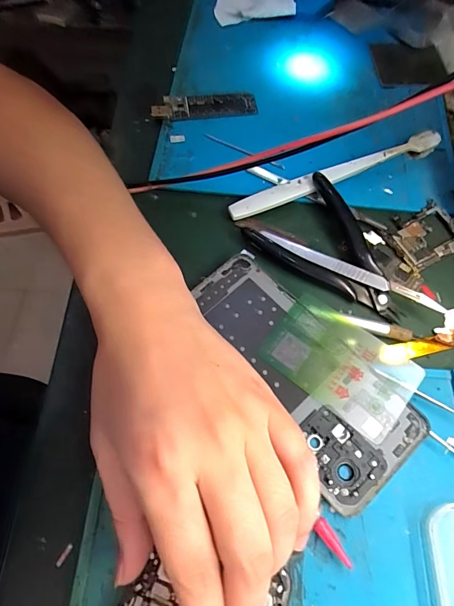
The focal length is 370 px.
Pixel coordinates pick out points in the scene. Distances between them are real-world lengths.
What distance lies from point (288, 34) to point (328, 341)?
32.9cm

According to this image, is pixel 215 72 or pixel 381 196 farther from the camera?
pixel 215 72

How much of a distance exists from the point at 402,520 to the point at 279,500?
91mm

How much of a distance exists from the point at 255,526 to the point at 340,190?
24.0cm

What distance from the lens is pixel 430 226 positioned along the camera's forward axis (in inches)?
10.82

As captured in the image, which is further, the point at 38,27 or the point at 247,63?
the point at 38,27

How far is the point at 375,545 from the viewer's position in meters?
0.189

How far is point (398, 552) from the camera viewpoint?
0.188 m

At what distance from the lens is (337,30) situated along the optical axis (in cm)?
36.9

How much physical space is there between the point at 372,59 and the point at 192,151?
0.214 metres

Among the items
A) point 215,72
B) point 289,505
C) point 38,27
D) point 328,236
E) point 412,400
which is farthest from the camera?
point 38,27

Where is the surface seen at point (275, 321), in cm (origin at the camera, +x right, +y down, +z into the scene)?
(3.1, 1.2, 23.4)

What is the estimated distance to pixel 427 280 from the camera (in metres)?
0.259

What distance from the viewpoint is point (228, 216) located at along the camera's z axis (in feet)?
0.912

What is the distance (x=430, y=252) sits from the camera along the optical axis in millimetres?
267

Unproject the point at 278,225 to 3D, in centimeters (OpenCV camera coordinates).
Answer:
(3.9, -5.9, 27.9)

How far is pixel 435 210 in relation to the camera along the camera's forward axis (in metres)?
0.280

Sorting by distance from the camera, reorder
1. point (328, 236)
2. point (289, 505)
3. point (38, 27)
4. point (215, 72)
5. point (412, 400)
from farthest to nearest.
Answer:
1. point (38, 27)
2. point (215, 72)
3. point (328, 236)
4. point (412, 400)
5. point (289, 505)

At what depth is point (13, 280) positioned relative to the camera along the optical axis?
1102 millimetres

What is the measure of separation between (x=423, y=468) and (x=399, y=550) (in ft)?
0.145

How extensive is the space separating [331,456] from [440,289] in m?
0.142

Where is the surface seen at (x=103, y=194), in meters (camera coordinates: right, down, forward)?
(-0.071, -0.062, 0.209)
